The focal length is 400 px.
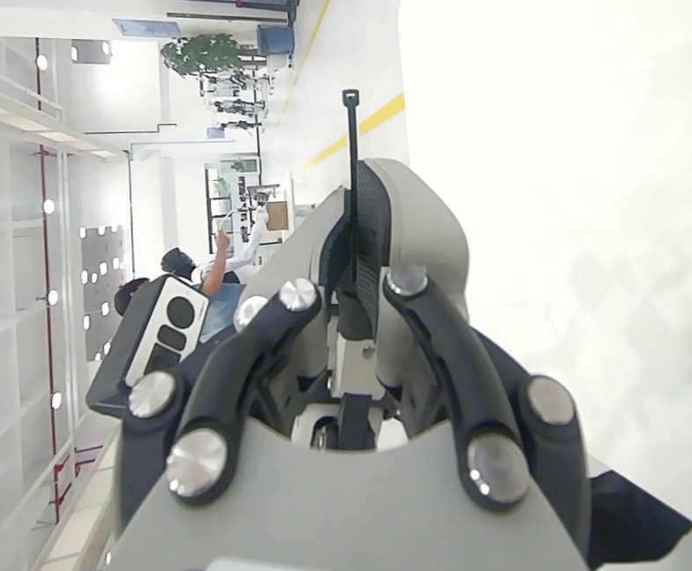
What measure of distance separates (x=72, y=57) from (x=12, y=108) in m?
1.783

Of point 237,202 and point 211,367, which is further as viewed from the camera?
point 237,202

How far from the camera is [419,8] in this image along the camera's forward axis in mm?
505

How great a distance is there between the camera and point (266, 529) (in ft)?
0.204

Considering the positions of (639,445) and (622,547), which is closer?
(639,445)

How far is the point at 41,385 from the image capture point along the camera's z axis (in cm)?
620.2

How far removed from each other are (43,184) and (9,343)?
2.344 m

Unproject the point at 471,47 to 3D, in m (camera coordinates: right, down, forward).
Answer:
(0.150, -0.281, 0.410)

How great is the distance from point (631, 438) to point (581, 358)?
60 millimetres

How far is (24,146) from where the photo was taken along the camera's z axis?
5.585 m

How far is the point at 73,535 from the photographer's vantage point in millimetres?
6290

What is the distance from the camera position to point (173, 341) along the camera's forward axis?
0.228 meters

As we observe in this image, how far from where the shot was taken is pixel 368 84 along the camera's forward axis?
2.503 metres

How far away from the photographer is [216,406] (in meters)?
0.073

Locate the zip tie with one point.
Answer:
[352, 138]

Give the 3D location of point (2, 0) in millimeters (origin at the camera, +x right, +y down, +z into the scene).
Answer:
(-3627, -2961, 3557)

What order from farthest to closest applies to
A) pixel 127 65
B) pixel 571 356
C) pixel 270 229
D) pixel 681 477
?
pixel 127 65
pixel 270 229
pixel 571 356
pixel 681 477

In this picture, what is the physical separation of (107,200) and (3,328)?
86.06 inches
